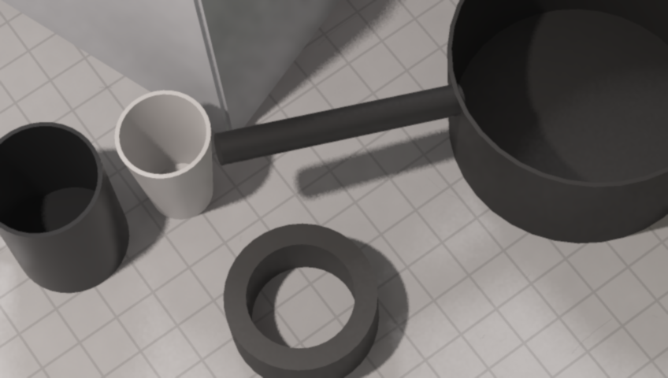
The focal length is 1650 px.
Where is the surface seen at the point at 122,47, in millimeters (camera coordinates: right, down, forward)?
(-155, -104, 1216)

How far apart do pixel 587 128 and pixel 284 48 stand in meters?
0.233

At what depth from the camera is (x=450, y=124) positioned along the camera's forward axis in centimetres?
120.3

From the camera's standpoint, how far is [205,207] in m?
1.224

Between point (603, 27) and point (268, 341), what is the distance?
0.363 m

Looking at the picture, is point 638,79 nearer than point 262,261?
No

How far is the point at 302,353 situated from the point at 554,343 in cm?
18.4

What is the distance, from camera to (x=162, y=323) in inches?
47.01

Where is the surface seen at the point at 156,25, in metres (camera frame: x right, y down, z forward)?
(-0.121, -0.112, 1.130)

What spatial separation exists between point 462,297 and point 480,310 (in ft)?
0.054

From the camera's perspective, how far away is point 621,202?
1.129 meters

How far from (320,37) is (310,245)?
7.67 inches

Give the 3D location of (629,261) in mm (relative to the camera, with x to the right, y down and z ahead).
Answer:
(214, 52, 1196)

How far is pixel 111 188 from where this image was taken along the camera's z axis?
3.784ft

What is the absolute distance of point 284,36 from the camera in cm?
122.2

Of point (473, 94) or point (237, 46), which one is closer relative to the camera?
point (237, 46)

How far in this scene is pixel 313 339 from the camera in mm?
1184

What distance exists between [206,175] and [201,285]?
8.6 cm

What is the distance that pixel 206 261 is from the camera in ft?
3.972

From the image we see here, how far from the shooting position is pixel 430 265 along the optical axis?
3.942 feet
